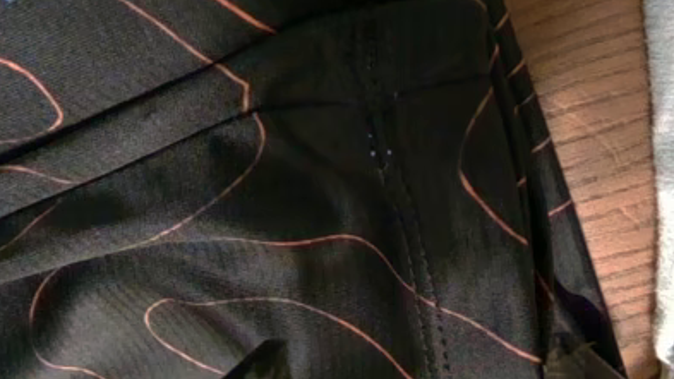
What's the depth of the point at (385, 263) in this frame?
Approx. 10.3 cm.
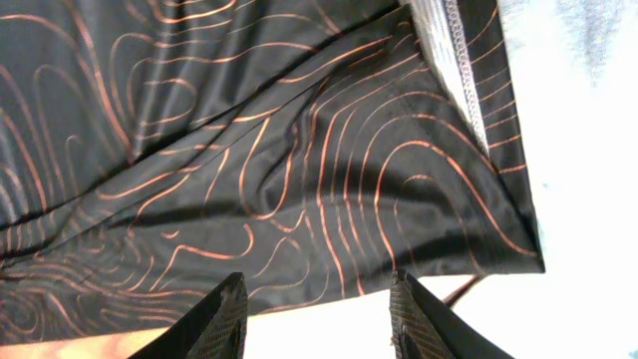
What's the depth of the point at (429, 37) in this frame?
Approx. 14.8 cm.
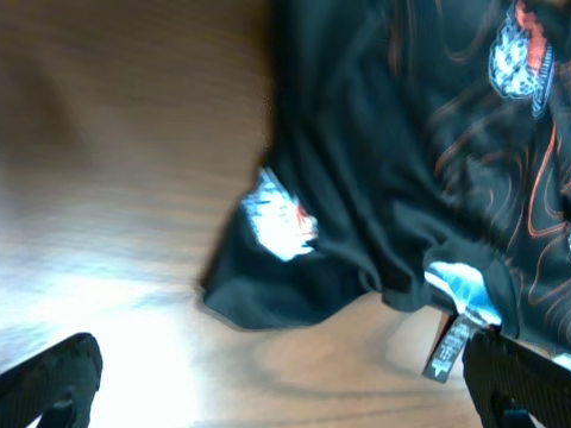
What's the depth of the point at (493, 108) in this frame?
Approx. 24.9 cm.
